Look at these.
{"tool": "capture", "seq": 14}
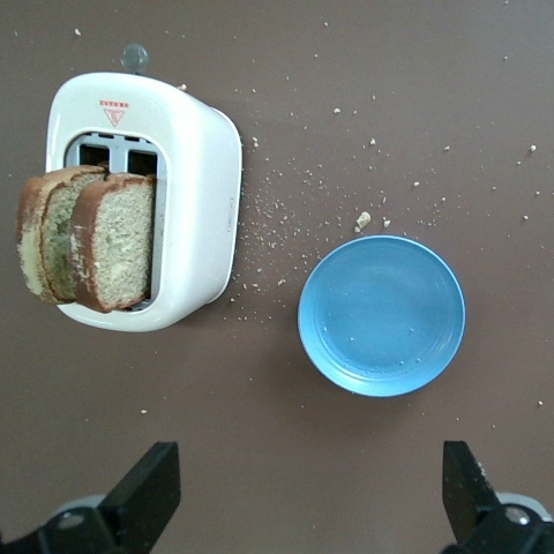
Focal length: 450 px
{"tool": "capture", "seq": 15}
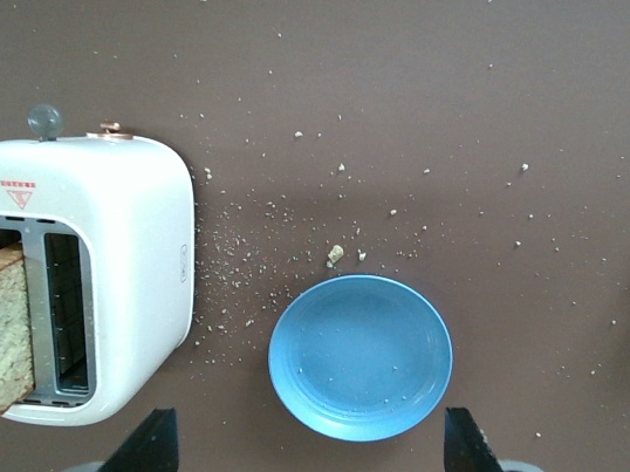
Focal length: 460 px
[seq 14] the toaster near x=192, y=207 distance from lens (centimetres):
39.0
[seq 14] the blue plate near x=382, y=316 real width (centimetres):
19.8
